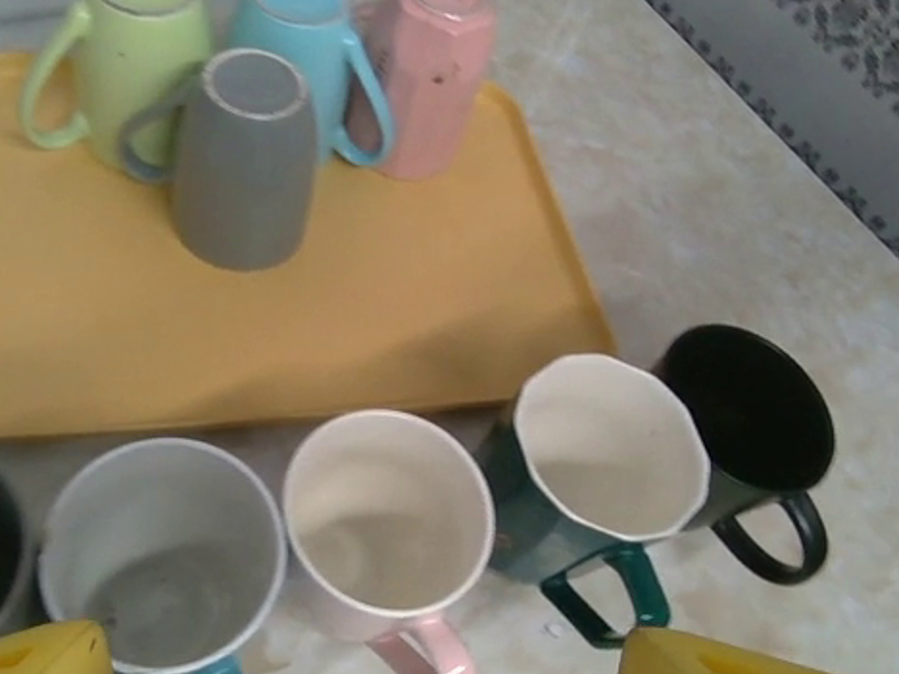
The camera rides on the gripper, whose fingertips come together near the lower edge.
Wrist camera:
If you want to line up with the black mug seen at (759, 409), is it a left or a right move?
I'm going with right.
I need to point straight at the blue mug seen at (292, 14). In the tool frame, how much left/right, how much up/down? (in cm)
To line the gripper up with the blue mug seen at (292, 14) in its own frame, it should move 4.0 cm to the left and 7.4 cm up.
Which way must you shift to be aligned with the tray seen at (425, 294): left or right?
Right for the tray seen at (425, 294).
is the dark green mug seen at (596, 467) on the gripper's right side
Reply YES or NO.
YES
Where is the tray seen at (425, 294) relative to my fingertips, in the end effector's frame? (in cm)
The fingertips will meet the tray seen at (425, 294) after a gripper-frame move of 3.7 cm to the right, 8.1 cm down and 37.3 cm forward.
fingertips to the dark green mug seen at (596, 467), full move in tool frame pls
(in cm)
Move 11.0 cm to the right, 12.1 cm down and 23.9 cm forward.
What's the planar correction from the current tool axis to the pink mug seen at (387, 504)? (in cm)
To line the gripper up with the pink mug seen at (387, 504) in its own frame, it should move 1.0 cm to the right and 12.4 cm down.
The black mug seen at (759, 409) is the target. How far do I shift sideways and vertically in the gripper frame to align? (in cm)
The alignment correction needed for the black mug seen at (759, 409) in the gripper's frame is 20.0 cm to the right and 10.6 cm down.
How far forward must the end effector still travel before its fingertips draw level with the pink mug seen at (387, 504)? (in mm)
213 mm ahead.
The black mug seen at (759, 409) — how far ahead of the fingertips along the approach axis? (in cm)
27.0 cm.
